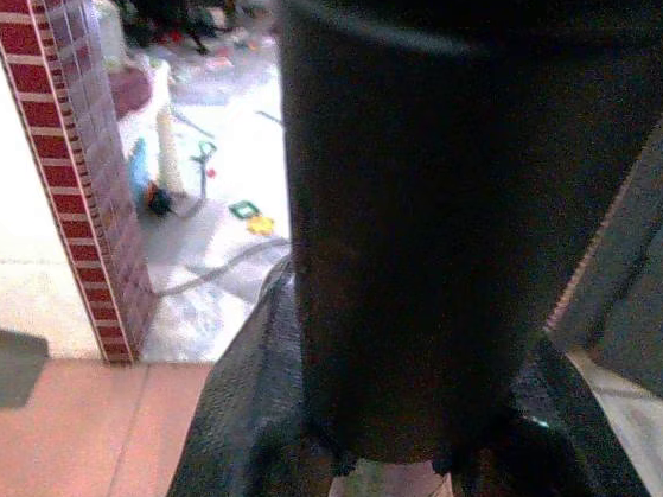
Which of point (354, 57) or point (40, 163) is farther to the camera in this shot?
point (40, 163)

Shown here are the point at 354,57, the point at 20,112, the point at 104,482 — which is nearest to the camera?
the point at 354,57

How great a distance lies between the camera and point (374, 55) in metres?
0.048

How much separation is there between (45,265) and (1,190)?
15.9cm

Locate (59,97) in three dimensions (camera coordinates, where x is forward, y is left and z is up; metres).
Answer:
(0.652, 0.376, 0.208)

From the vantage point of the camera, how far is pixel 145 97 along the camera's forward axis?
100.4cm

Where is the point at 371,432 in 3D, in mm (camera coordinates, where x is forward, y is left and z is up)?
(62, -5, -24)

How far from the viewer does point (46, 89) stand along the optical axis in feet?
2.116

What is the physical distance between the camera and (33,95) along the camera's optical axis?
2.135 feet

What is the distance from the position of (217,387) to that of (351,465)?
0.076 feet

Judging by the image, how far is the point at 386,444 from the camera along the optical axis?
0.063 metres

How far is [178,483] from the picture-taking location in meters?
0.056

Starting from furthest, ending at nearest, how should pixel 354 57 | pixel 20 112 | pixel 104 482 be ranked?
pixel 104 482 → pixel 20 112 → pixel 354 57

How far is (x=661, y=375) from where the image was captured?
0.970 meters

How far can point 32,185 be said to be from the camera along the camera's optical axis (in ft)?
2.507

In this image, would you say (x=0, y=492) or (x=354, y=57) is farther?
(x=0, y=492)

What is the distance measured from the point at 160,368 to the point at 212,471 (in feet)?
3.337

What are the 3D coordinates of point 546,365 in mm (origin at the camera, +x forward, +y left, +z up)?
(65, -29, -16)

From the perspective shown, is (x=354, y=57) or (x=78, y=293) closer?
(x=354, y=57)

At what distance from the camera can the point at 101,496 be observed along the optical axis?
808 mm

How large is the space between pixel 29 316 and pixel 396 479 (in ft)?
3.507

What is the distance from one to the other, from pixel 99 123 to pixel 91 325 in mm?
414

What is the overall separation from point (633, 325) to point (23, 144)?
1.143 metres
